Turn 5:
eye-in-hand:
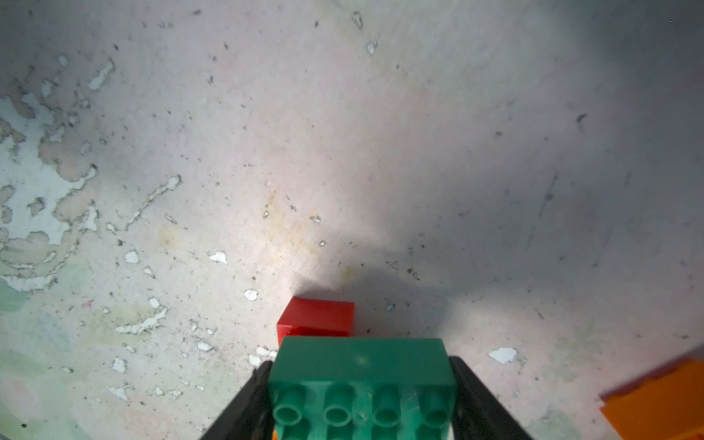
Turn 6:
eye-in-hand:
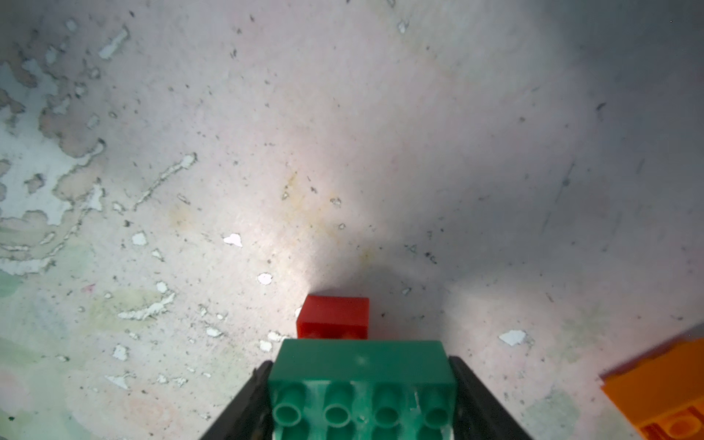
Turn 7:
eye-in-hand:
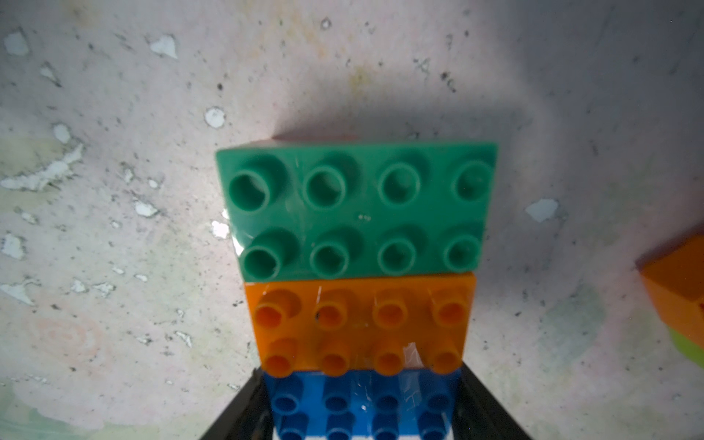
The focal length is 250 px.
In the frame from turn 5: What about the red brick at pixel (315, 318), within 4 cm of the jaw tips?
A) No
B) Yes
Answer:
B
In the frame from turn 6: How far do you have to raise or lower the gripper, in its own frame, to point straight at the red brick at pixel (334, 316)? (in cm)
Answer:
0.4 cm up
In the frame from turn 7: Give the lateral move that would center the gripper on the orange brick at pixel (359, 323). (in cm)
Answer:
0.1 cm to the right
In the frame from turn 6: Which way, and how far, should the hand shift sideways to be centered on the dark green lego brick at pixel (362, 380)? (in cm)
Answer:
0.2 cm to the right
